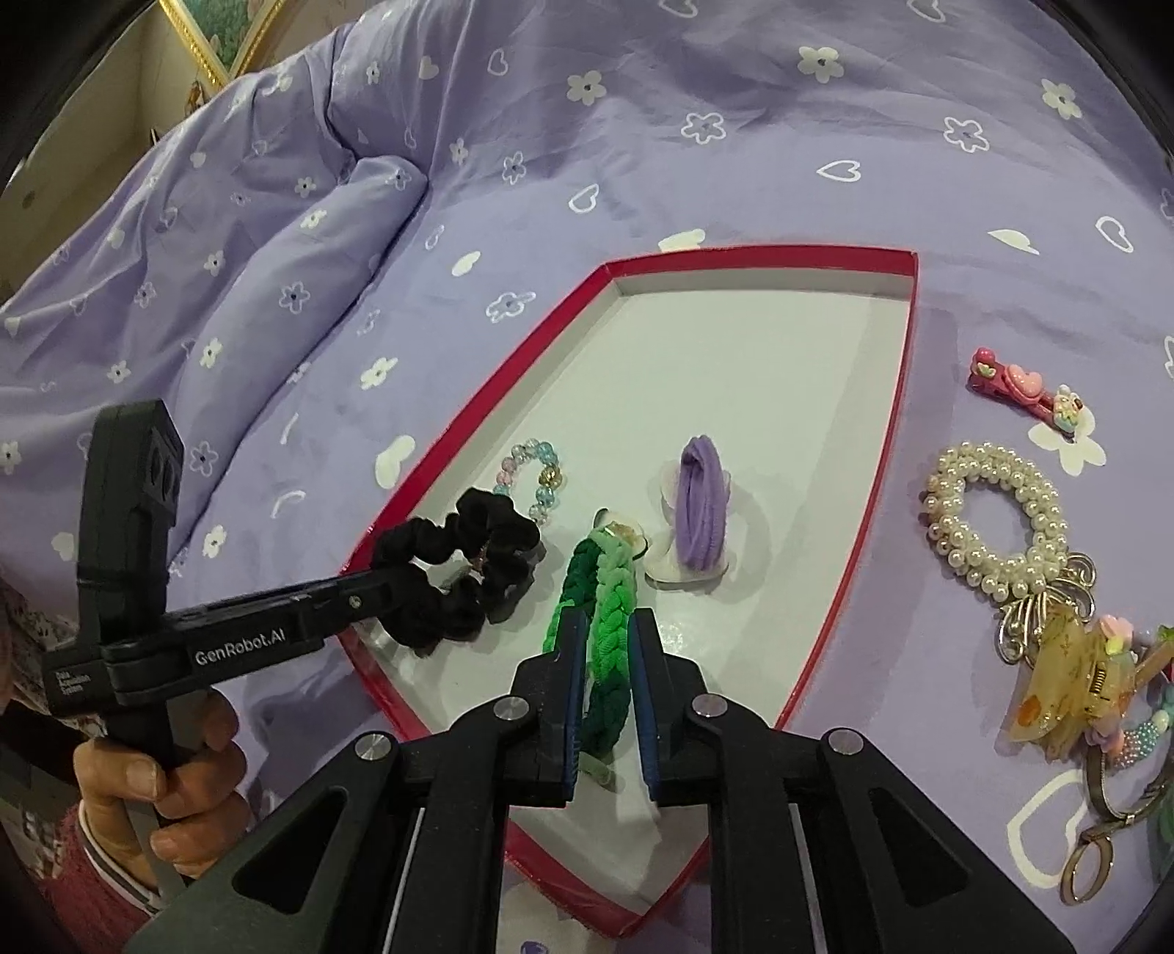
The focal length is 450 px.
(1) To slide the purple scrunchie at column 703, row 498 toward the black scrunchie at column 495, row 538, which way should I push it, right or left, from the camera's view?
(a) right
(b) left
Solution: b
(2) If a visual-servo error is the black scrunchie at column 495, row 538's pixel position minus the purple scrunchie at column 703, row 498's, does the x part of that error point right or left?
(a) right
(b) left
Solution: b
